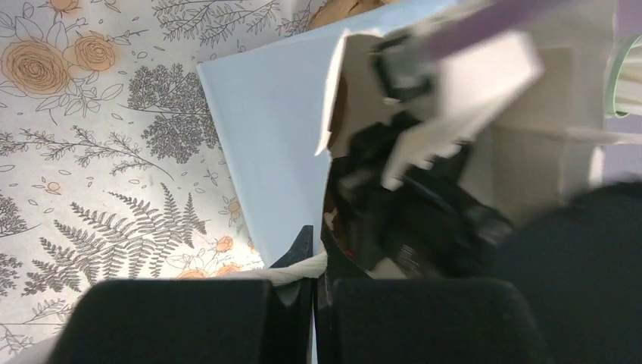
The point at column 23, row 120 sits 249 mm from the camera.
In this image, the depth of the point at column 102, row 319 is roughly 32 mm.
Comparing how far the point at column 188, row 187 and the point at column 420, row 230 are from the camera, the farther is the point at column 188, row 187.
Of the point at column 417, row 205 and the point at column 71, row 308, the more remote from the camera is the point at column 71, row 308.
From the look of it, the point at column 146, row 349 is 30 mm from the camera.
The straight-line distance between the point at column 188, row 187 and the point at column 102, row 319 is 315 mm.
